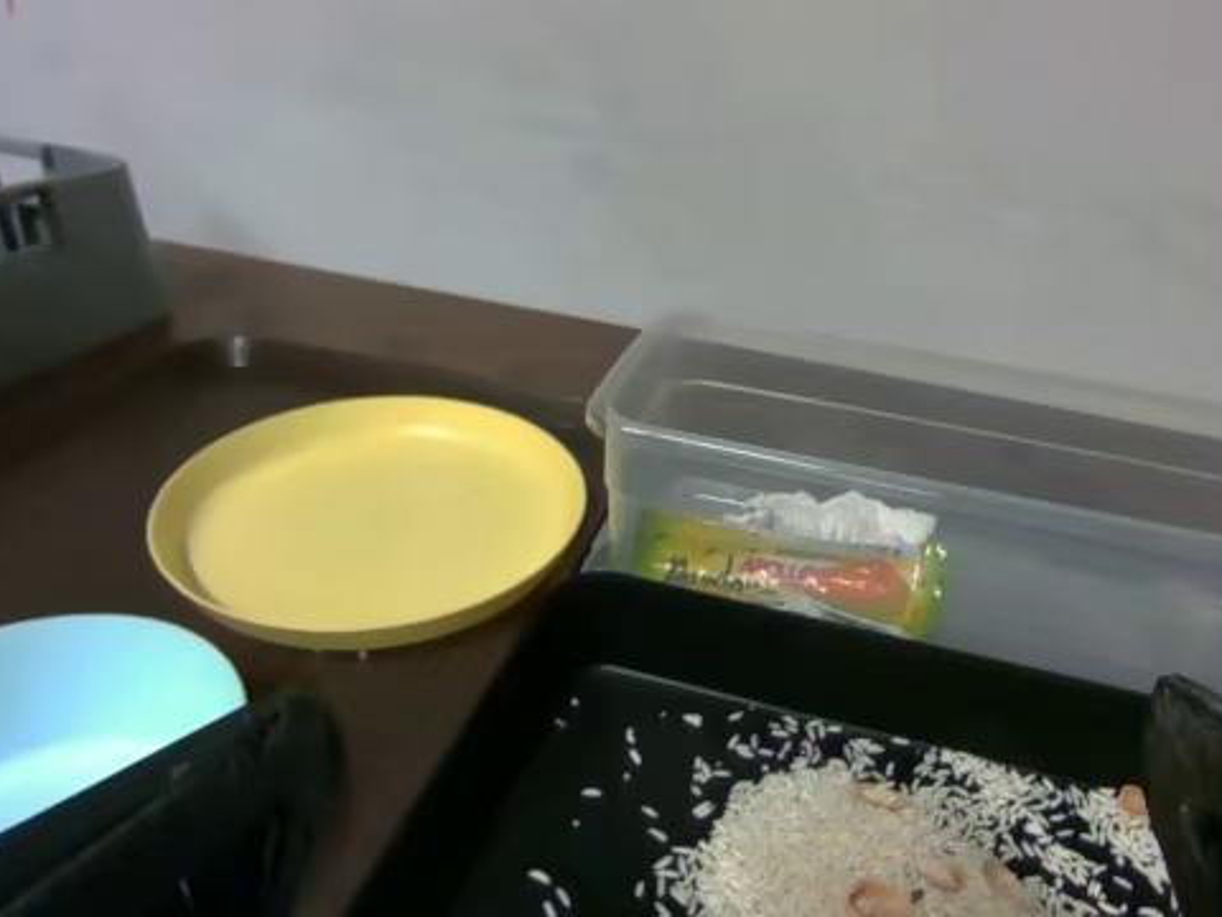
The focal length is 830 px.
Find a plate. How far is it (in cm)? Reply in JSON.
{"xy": [355, 520], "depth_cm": 38.5}
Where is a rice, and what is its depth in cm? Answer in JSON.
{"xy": [851, 829], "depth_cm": 27.3}
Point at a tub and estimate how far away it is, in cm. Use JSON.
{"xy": [1055, 513], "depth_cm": 29.2}
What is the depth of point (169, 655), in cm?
25.6
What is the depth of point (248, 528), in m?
0.370
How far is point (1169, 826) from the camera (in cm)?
8.3
